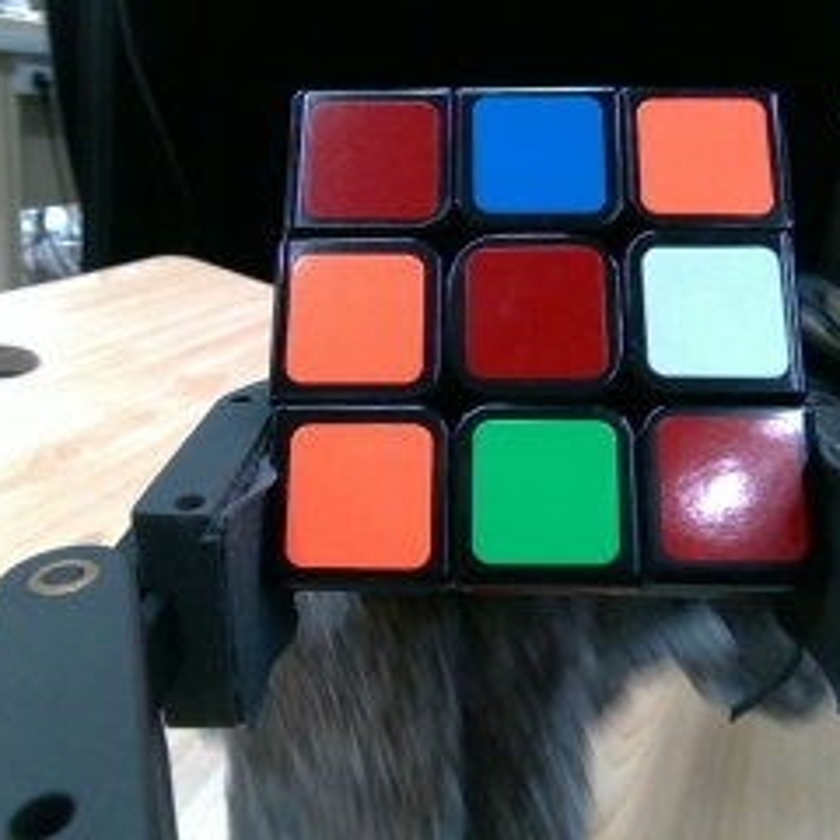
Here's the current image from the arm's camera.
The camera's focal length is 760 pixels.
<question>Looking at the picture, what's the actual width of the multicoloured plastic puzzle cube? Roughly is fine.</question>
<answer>62 mm.</answer>
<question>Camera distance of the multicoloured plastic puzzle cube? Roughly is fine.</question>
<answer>90 mm.</answer>
